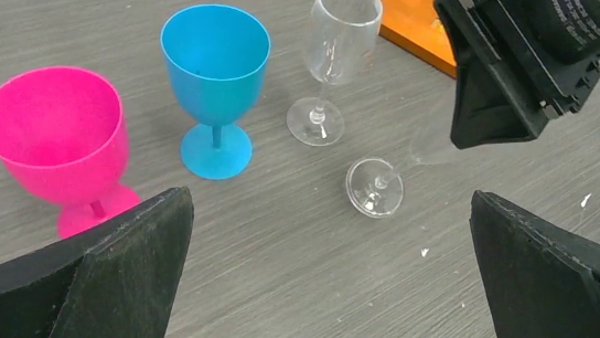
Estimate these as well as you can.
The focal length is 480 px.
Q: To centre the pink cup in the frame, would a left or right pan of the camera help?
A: Left
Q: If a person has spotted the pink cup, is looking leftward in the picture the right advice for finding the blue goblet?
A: No
